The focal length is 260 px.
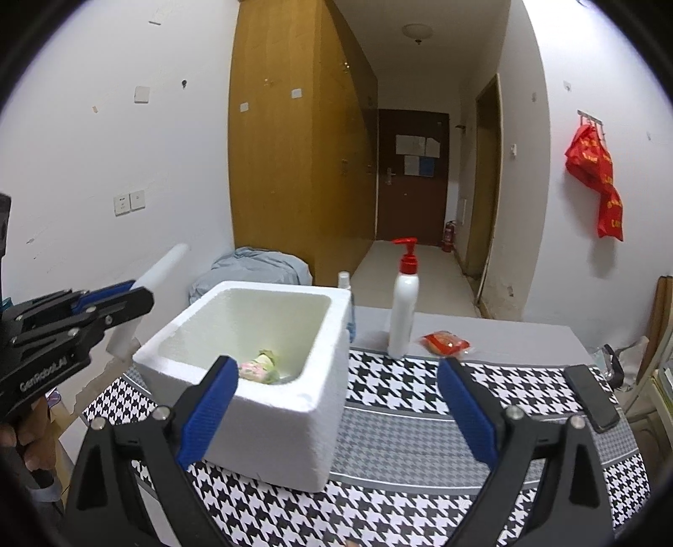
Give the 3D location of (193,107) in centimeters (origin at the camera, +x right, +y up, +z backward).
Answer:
(-79.5, 98.9, -100.1)

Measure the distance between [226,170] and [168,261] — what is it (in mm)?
1563

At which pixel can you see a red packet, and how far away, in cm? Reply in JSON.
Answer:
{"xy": [446, 341], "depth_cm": 42.2}

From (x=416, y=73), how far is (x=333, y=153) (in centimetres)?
256.4

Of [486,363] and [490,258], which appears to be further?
[490,258]

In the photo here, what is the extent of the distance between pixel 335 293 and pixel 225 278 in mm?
1184

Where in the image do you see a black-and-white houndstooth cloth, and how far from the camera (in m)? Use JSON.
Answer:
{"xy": [400, 387], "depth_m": 0.360}

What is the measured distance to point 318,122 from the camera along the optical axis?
4.173ft

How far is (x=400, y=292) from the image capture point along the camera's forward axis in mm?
377

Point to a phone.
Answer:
(591, 398)

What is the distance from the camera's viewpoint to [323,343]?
8.11 inches

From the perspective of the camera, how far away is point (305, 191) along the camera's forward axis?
1378 millimetres

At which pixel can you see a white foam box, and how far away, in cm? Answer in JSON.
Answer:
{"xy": [269, 417], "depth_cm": 15.1}

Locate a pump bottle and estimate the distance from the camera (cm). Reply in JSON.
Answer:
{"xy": [404, 312], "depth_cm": 38.2}

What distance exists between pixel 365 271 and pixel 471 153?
1.907 meters

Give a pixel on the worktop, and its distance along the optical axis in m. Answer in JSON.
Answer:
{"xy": [421, 425], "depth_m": 0.293}

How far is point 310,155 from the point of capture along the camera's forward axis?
4.215 feet

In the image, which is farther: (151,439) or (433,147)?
(433,147)

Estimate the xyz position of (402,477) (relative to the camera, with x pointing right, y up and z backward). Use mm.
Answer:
(74, -215, -226)

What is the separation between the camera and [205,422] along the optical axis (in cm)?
7.5

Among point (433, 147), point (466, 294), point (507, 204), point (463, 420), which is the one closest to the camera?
point (463, 420)

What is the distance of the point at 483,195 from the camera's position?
2265 mm

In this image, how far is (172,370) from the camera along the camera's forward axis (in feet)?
0.538
